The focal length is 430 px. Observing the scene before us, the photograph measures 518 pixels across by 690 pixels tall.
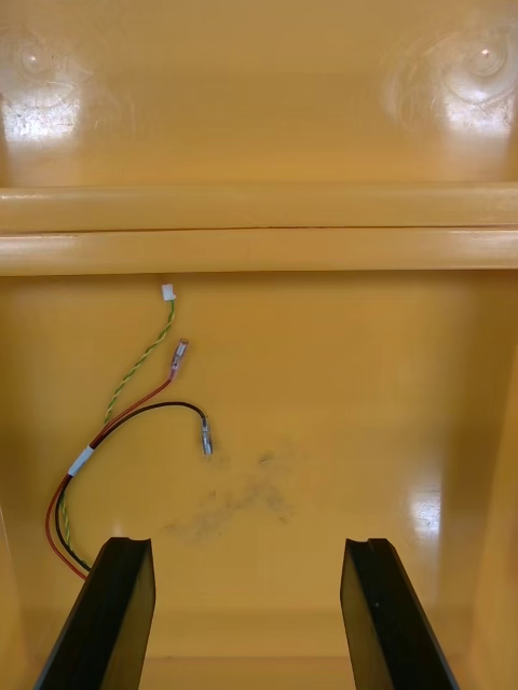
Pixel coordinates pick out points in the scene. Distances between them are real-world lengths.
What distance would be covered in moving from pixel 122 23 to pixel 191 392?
17.9 centimetres

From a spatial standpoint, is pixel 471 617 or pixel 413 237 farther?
pixel 471 617

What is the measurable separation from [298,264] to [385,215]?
0.035m

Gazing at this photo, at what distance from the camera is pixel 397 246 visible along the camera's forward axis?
0.152m

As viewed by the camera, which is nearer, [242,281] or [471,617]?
[242,281]

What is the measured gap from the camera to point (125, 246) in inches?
6.01

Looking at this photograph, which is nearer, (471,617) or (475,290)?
(475,290)

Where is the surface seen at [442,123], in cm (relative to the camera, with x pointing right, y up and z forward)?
(9.1, 10.5, 19.9)

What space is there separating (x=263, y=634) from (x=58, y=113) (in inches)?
13.01

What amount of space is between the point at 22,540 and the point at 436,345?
0.896ft

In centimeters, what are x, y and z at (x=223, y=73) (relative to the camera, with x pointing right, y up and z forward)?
(-1.2, 12.4, 19.3)

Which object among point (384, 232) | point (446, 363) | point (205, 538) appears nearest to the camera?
point (384, 232)

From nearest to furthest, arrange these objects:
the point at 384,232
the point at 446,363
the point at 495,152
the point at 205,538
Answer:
the point at 384,232 → the point at 495,152 → the point at 446,363 → the point at 205,538

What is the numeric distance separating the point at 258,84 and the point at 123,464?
0.695ft

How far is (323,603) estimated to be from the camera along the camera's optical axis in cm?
27.6

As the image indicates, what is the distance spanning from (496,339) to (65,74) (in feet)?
0.828

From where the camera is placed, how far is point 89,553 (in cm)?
26.5

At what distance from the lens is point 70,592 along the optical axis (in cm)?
27.3

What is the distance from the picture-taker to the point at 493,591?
25.8 cm

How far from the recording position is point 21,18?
0.187m

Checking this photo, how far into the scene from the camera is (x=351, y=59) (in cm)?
19.2

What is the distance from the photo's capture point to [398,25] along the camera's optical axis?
0.188m

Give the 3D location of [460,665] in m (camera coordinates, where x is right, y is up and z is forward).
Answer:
(0.143, -0.219, 0.287)
